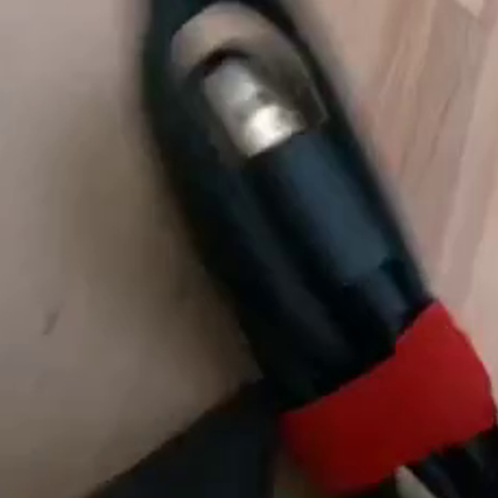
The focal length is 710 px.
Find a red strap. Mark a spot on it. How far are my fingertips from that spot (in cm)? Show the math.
Where the fingertips would meet: at (406, 408), depth ~ 10.9 cm
Red strap: at (388, 396), depth ~ 9.0 cm
Forward = object depth - fingertip depth = 9.0 - 10.9 = -1.9 cm
Right of the fingertips ~ -0.4 cm
Down from the fingertips ~ -0.5 cm
Straight-line distance = sqrt(forward**2 + right**2 + down**2) = sqrt((-1.9)**2 + (-0.4)**2 + (-0.5)**2) = 2.0 cm
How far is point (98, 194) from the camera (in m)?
0.100
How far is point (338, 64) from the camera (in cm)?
12.6
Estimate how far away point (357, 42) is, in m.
0.129
